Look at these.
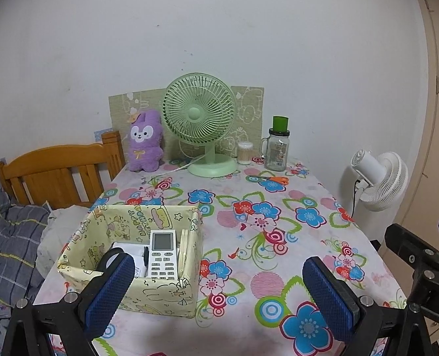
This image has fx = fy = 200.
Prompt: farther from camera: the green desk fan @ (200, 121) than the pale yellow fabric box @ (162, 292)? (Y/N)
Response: Y

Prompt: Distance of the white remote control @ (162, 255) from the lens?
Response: 284 mm

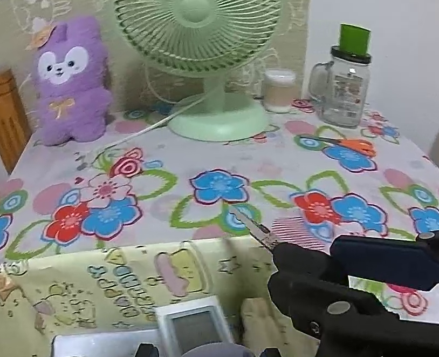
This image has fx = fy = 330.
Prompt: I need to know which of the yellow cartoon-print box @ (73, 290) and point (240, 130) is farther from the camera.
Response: Point (240, 130)

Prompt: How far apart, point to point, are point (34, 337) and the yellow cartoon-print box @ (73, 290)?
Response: 53 mm

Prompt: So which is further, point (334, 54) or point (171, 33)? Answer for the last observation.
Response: Point (334, 54)

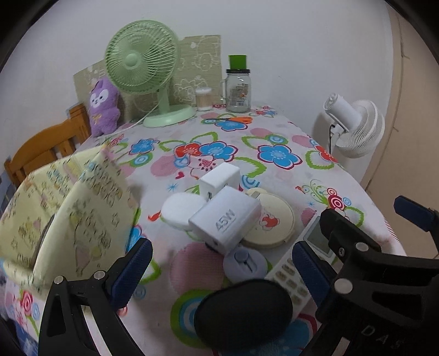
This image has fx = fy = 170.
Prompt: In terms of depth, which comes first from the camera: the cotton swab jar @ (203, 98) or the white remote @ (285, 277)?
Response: The white remote

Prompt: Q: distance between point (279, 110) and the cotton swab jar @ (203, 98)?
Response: 332 mm

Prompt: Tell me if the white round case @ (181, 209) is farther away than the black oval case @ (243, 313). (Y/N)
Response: Y

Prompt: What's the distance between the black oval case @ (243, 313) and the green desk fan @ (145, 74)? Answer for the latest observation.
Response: 464 mm

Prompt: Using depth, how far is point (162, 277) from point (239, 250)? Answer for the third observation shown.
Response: 79 mm

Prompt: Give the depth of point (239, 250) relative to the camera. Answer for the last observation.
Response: 149 mm

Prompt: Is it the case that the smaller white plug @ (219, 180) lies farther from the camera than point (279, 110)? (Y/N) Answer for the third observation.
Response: N

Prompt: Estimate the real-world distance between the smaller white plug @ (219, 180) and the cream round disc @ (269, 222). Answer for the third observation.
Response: 70 mm

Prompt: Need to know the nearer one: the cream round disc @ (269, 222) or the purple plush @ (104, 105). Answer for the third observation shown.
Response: The cream round disc

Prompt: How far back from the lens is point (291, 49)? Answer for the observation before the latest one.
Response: 624 mm

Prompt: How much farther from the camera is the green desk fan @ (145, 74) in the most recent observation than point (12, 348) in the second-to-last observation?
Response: 133 mm

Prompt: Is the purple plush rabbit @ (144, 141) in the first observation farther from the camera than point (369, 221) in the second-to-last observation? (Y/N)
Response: Y

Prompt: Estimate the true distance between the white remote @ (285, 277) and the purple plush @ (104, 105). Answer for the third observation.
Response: 638 mm

